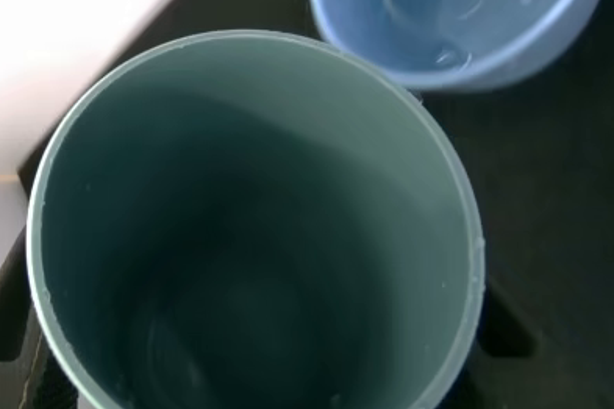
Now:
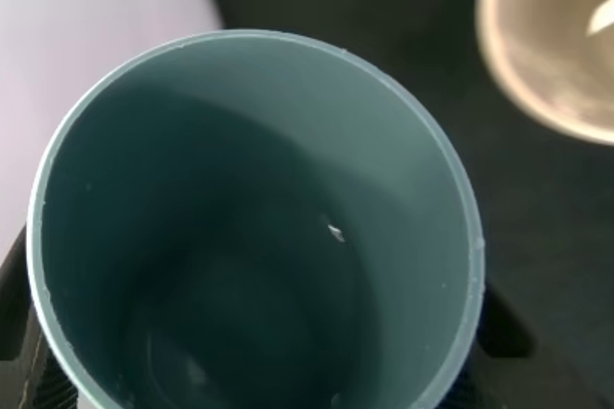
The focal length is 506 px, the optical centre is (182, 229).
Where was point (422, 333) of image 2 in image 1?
on the gripper
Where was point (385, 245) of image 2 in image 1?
on the gripper
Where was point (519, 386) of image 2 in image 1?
on the gripper
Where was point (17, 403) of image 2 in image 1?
on the gripper
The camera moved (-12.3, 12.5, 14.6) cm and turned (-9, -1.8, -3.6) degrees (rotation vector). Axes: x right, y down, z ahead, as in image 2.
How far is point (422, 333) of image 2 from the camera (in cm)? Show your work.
Match in image 1: it moves with the camera, so can't triangulate
Estimated depth ≈ 8.3 cm
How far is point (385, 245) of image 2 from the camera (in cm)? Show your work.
Match in image 1: it moves with the camera, so can't triangulate
Estimated depth ≈ 10.1 cm
